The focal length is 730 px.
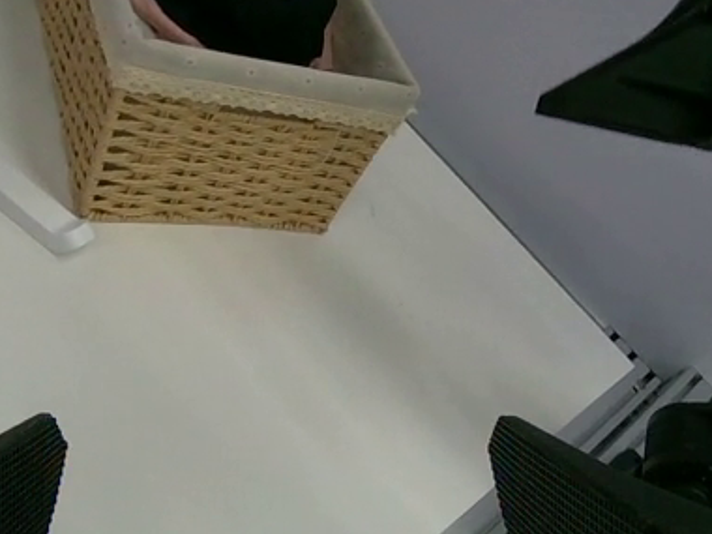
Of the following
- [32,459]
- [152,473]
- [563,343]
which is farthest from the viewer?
[563,343]

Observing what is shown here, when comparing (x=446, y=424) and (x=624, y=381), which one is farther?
(x=624, y=381)

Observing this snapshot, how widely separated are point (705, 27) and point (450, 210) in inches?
20.27

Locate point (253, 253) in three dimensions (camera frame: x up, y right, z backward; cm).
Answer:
(1.2, -9.5, -67.4)

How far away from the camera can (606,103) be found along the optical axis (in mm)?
385

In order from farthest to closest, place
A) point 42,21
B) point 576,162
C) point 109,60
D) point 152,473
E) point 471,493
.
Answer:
point 576,162, point 42,21, point 471,493, point 109,60, point 152,473

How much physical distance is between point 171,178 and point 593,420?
0.476 m

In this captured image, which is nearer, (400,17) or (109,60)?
(109,60)

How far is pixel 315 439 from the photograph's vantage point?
56.9 centimetres

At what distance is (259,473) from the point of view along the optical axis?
0.524 meters

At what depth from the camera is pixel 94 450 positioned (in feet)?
1.558

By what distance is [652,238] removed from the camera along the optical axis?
0.886m

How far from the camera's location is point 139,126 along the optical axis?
551 mm

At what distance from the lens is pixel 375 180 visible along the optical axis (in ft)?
2.772

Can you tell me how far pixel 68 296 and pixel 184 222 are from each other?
14.2 centimetres

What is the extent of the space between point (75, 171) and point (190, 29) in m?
0.152

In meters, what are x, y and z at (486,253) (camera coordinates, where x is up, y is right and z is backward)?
(0.013, 0.146, -0.853)

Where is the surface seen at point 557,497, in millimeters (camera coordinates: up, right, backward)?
(-37, 32, -118)

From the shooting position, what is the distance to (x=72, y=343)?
52.0cm

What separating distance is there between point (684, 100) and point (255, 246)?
1.309ft

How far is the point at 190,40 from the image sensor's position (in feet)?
2.010

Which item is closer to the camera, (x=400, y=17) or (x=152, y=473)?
(x=152, y=473)

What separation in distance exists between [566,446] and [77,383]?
44.7 centimetres
